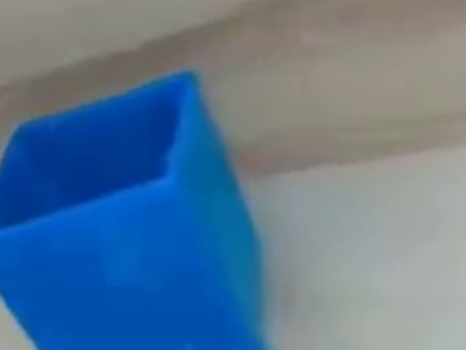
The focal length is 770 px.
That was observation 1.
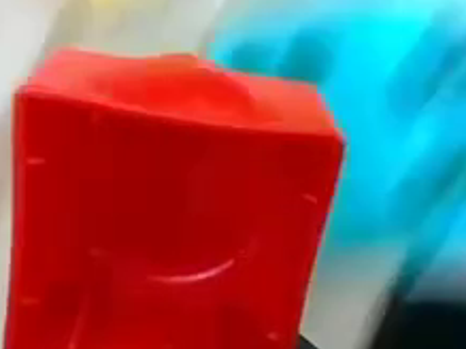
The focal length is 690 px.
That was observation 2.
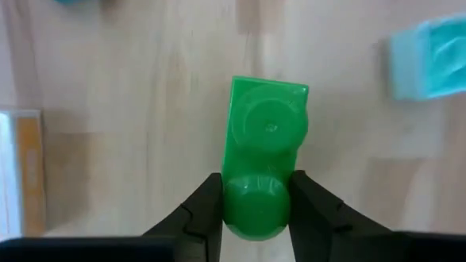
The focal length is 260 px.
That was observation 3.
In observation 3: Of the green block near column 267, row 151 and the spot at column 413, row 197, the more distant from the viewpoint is the spot at column 413, row 197.
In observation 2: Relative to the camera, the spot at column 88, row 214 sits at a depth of 2.9 in.
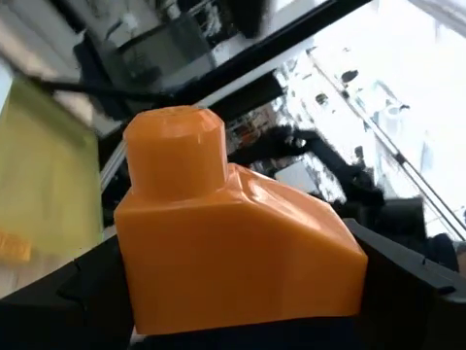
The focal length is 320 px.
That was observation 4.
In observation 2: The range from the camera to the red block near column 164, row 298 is 3.0 in.
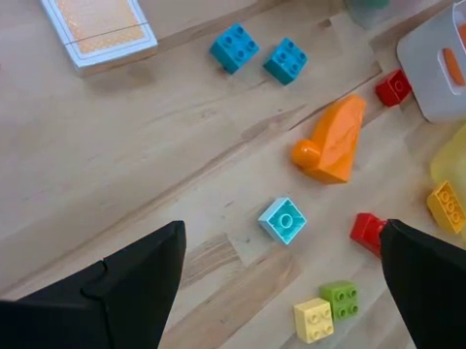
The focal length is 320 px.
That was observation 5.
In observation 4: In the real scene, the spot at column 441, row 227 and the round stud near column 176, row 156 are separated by 169.5 in, point to point.
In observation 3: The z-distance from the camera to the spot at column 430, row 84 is 4.5 in.
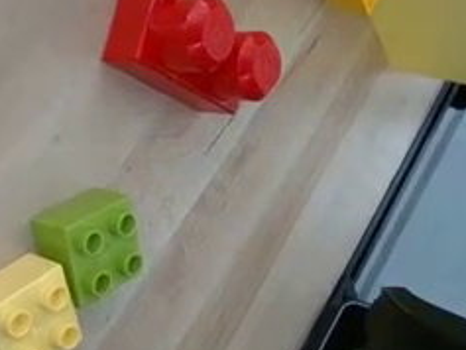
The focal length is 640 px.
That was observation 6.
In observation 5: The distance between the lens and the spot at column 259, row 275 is 11.8 in.
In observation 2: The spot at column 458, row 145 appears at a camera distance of 8.1 in.
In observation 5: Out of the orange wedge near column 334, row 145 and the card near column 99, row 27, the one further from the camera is the orange wedge.
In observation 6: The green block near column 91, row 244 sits 8.5 in from the camera.
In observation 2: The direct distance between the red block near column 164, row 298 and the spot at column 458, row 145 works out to 5.9 in.
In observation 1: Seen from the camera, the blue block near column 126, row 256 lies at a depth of 4.1 in.
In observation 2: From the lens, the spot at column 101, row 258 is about 2.9 in away.
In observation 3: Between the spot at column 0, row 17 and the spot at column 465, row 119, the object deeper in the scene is the spot at column 465, row 119.
